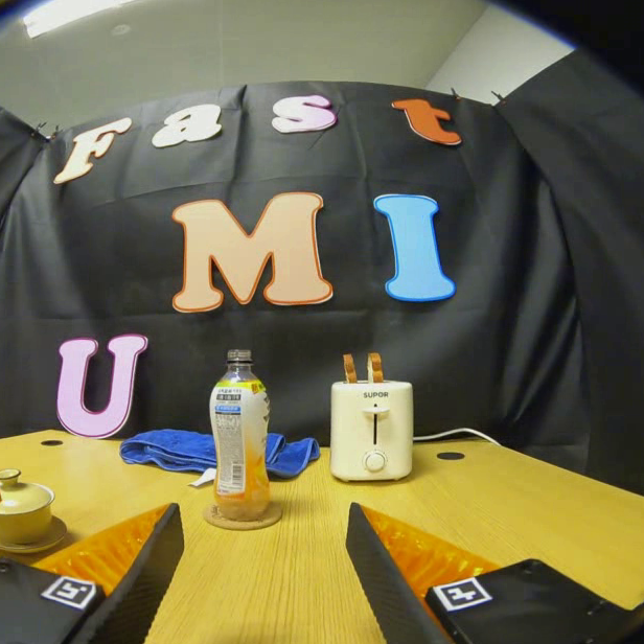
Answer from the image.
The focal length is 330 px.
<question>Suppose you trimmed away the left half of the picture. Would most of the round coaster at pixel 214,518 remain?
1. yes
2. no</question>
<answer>2. no</answer>
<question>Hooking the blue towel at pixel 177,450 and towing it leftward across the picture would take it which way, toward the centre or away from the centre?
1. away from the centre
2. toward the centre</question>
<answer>1. away from the centre</answer>
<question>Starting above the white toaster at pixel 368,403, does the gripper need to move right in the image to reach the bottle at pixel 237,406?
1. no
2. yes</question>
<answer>1. no</answer>
